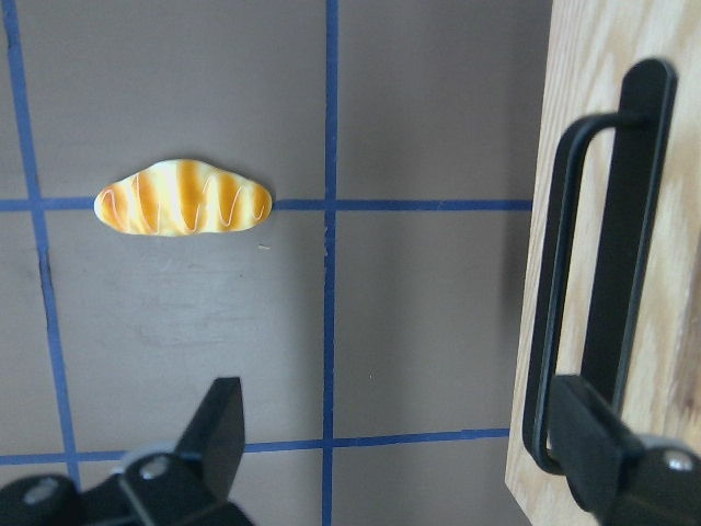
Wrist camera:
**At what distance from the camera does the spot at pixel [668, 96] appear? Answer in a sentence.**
The image puts the spot at pixel [668, 96] at a depth of 22.8 centimetres.

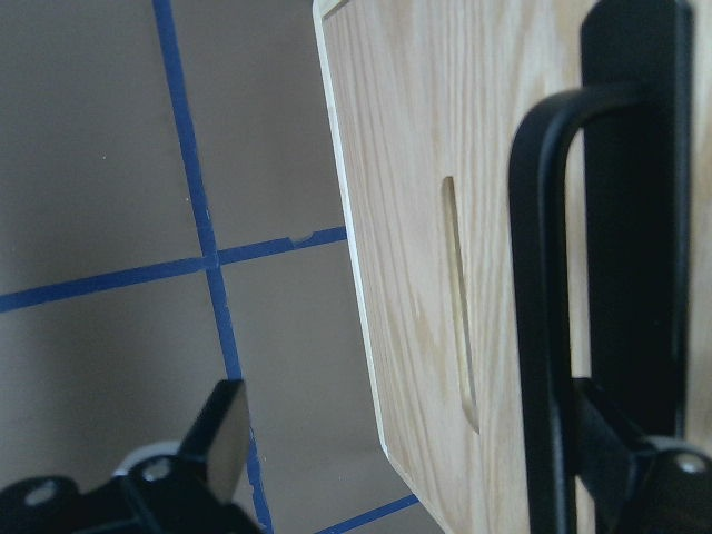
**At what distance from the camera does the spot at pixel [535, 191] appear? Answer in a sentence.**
The image puts the spot at pixel [535, 191] at a depth of 12.3 centimetres.

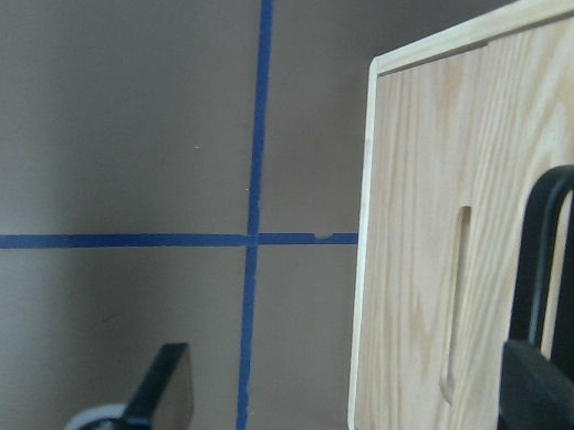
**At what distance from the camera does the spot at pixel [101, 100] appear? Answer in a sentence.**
The image puts the spot at pixel [101, 100] at a depth of 40.2 centimetres.

